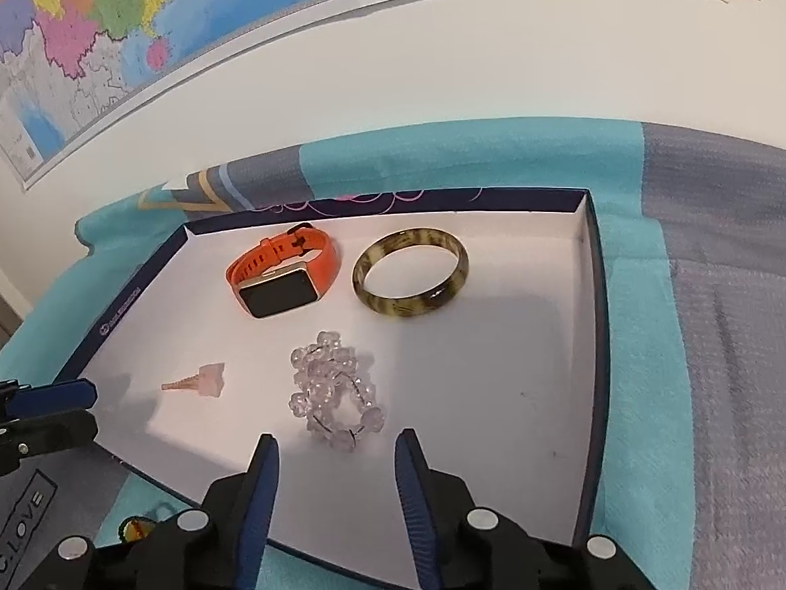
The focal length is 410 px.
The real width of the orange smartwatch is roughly 6.4 centimetres.
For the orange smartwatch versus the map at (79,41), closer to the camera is the orange smartwatch.
